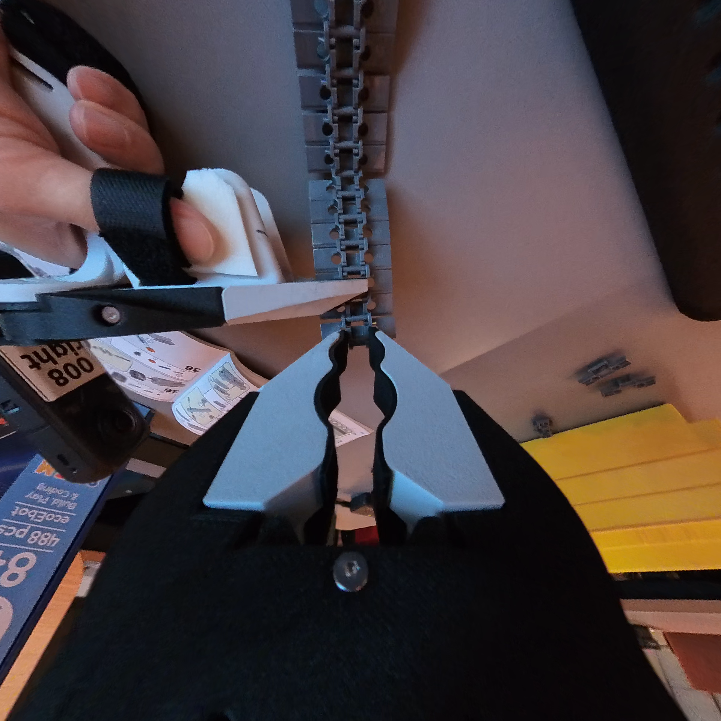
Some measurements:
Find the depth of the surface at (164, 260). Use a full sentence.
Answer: The depth of the surface at (164, 260) is 0.110m.
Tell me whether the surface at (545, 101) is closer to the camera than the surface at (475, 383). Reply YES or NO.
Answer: YES
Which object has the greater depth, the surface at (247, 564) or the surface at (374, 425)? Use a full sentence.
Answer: From the camera's viewpoint, the farther of the surface at (247, 564) and the surface at (374, 425) is the surface at (374, 425).
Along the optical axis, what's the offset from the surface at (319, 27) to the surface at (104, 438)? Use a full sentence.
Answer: How much farther the surface at (104, 438) is than the surface at (319, 27) from the camera: 0.049m.
